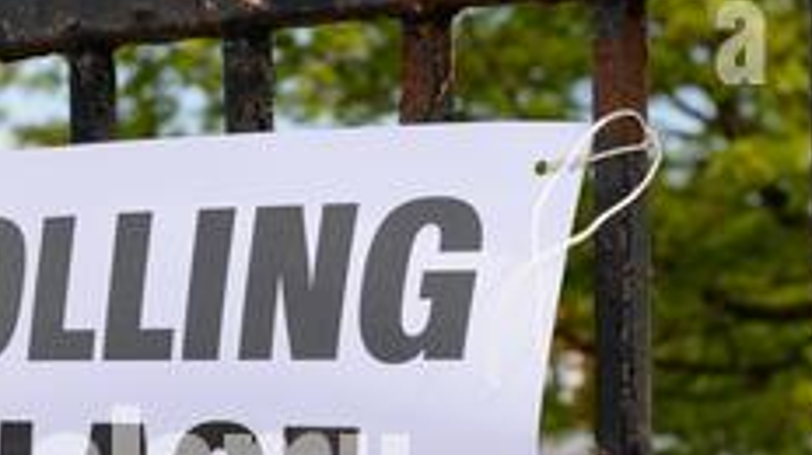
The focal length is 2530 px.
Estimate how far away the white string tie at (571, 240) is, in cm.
177.9
